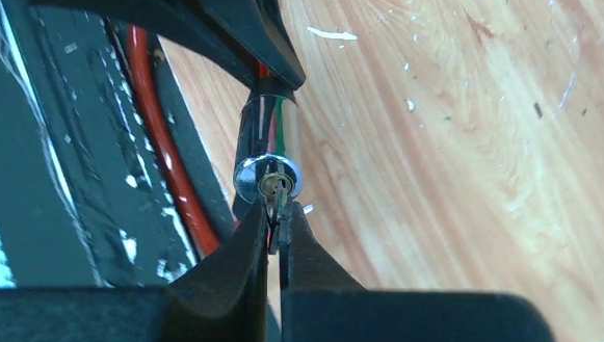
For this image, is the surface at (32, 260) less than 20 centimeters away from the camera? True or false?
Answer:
false
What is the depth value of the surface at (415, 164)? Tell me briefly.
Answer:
It's roughly 29.2 centimeters from the lens.
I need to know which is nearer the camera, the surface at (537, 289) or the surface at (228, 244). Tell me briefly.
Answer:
That's the surface at (228, 244).
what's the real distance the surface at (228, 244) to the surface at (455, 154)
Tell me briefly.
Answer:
Looks like 22.4 centimeters.
